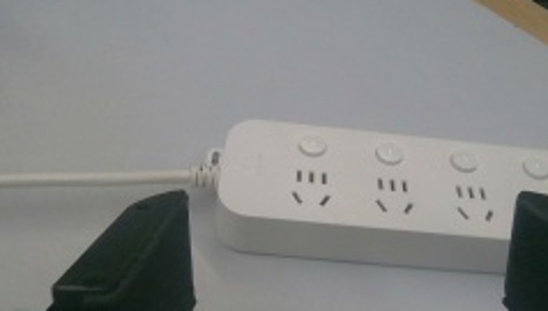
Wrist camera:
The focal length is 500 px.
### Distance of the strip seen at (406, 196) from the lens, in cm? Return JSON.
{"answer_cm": 24.9}

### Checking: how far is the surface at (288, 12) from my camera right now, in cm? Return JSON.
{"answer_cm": 41.7}

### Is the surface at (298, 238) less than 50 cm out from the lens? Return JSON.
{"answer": true}

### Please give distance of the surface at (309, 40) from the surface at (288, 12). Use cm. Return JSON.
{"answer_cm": 4.0}

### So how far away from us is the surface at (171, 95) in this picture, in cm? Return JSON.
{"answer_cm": 33.5}

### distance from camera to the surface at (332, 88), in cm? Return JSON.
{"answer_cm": 35.5}

